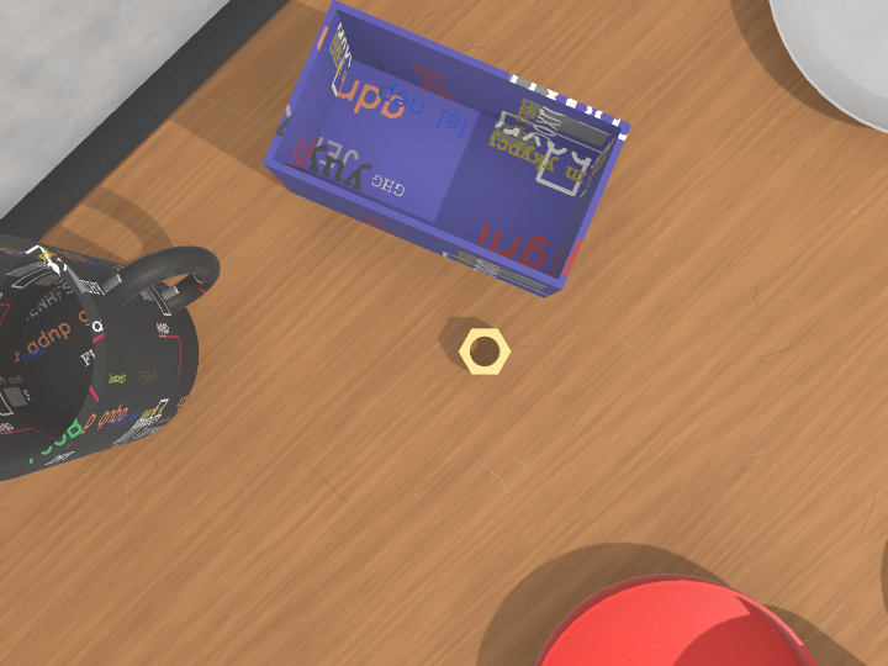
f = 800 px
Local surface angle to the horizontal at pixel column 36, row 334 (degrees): 0
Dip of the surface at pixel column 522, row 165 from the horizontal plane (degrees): 0
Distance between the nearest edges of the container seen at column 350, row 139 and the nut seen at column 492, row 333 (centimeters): 2.0
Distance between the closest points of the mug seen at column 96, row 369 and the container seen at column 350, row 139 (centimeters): 3.8
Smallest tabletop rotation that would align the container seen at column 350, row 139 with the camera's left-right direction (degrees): 23
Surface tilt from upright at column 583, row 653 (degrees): 90
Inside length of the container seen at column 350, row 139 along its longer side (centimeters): 11.4
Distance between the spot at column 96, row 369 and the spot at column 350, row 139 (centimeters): 15.1
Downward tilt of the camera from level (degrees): 89
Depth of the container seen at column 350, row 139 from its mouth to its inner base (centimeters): 5.2
